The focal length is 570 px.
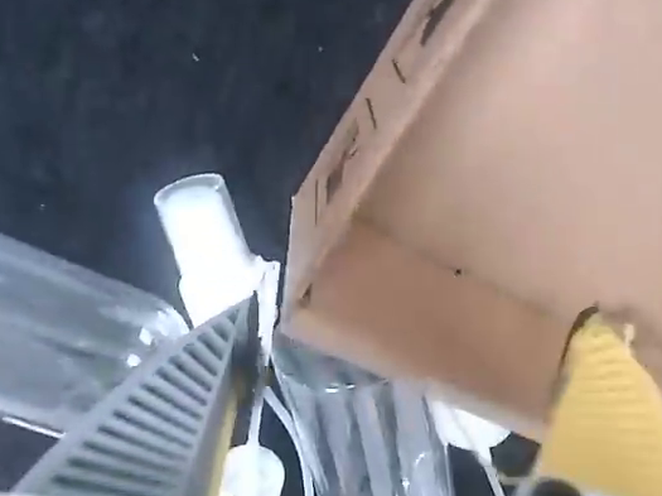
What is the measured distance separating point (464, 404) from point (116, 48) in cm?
11.3

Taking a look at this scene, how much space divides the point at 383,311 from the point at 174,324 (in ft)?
0.22

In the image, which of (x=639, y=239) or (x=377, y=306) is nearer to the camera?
(x=377, y=306)

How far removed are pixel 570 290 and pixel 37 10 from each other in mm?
156

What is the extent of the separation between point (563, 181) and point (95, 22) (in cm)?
12.1

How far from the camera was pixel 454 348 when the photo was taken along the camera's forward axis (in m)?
0.14

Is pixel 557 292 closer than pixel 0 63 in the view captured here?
No

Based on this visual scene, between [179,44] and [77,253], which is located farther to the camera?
[77,253]

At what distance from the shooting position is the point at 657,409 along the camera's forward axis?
0.308 feet

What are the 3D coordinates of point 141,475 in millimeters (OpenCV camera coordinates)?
(-27, 32, 81)

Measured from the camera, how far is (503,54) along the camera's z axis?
135 millimetres

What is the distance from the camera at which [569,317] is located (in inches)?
6.74

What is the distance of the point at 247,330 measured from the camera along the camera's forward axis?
11.9cm

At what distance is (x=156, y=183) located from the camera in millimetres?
149

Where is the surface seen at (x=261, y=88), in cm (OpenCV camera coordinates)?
(-1.7, -3.8, 13.8)

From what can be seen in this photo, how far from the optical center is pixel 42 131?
0.465 ft

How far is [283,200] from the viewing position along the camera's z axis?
152mm
